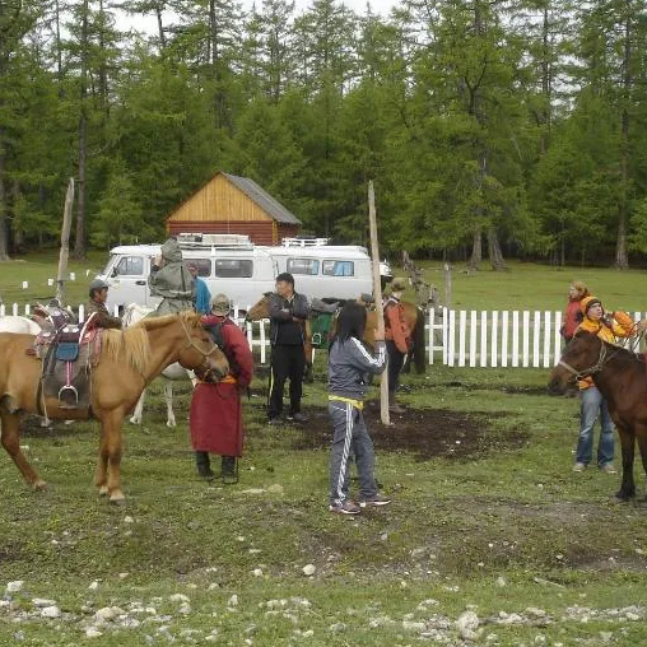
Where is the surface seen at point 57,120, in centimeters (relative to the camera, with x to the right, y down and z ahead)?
(-1508, -1153, 5635)

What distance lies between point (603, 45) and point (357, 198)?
59.1 feet

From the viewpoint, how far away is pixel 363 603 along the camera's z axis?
7009 millimetres

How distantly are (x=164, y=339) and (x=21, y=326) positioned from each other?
12.5ft

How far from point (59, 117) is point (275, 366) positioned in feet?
147

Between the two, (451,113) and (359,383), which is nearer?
(359,383)

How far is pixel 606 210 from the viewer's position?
59.6 m

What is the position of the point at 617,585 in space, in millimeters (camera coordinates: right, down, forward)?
(2248, 2005, 7617)

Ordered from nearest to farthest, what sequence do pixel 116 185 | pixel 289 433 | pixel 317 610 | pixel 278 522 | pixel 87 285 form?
1. pixel 317 610
2. pixel 278 522
3. pixel 289 433
4. pixel 87 285
5. pixel 116 185

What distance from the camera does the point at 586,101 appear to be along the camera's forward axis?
64.0 m

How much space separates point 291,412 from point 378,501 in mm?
5805

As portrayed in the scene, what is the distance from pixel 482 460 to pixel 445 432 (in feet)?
5.71

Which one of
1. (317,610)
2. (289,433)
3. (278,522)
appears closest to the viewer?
(317,610)

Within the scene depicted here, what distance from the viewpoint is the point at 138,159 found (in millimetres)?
58512

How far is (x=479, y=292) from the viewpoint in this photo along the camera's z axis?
41.4 metres

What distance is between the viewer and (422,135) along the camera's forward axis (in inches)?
2155

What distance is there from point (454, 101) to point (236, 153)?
1391 cm

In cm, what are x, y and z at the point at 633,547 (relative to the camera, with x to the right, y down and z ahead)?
(262, 189, 842)

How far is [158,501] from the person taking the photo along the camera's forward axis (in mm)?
9329

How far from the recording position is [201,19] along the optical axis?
6686cm

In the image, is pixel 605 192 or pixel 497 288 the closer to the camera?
pixel 497 288

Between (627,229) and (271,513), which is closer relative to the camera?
(271,513)

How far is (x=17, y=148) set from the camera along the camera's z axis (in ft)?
185
